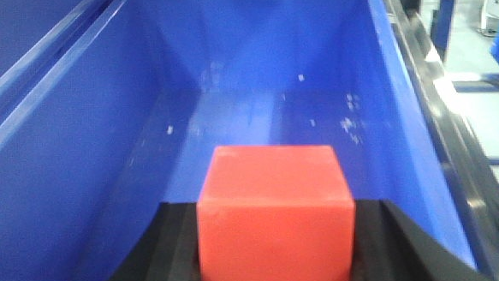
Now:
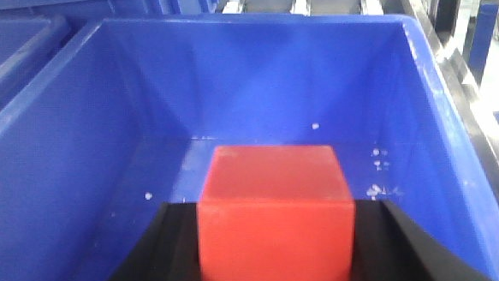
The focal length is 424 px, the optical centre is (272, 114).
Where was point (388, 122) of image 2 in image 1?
[356, 70]
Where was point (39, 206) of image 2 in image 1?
[96, 120]
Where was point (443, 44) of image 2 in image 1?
[410, 19]
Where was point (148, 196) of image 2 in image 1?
[169, 130]
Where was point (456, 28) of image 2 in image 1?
[423, 8]
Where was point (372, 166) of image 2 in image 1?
[346, 107]
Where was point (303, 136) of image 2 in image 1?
[291, 86]
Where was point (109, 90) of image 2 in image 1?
[138, 46]
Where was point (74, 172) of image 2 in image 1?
[117, 103]
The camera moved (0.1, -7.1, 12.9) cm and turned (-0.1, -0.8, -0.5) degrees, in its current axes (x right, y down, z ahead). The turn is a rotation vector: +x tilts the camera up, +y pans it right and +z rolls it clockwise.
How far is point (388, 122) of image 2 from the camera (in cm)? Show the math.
Match in image 1: (356, 70)
Lens distortion: small
Without the rotation = (356, 70) rotated by (0.1, 0.8, 0.5) degrees = (363, 70)
Shift in y = 70 − 122 = -52 px
Pixels from centre = 70 − 114 = -44 px
Depth = (focal length × move down − pixels from centre × move ahead) ÷ shift = (424 × (-7.1) − (-44) × 12.9) ÷ (-52) = (-3010.4 − (-567.6)) ÷ (-52) = -2442.8 ÷ (-52) = 47.0 cm
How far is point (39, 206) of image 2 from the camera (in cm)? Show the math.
Match in image 1: (96, 120)
Lens distortion: small
Without the rotation = (96, 120) rotated by (0.1, 0.8, 0.5) degrees = (103, 118)
Shift in y = 118 − 206 = -88 px
Pixels from centre = 118 − 114 = 4 px
Depth = (focal length × move down − pixels from centre × move ahead) ÷ shift = (424 × (-7.1) − 4 × 12.9) ÷ (-88) = (-3010.4 − 51.6) ÷ (-88) = -3062 ÷ (-88) = 34.8 cm
